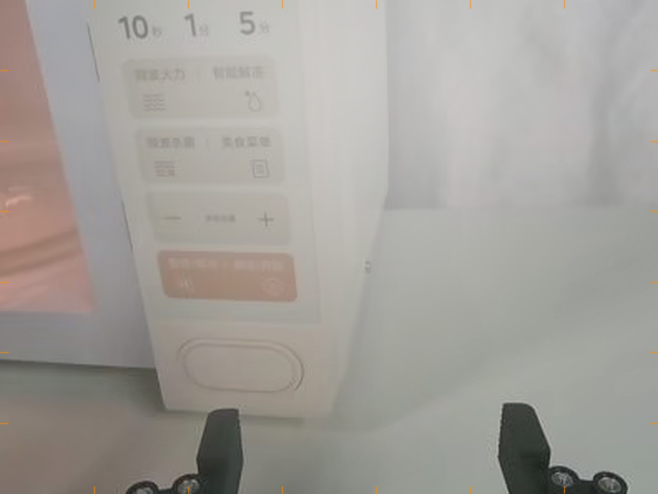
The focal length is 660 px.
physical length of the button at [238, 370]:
2.2 in.
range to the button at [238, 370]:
11.4 in.
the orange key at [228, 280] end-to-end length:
2.2 in.
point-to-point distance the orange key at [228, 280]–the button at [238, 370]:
1.8 in.
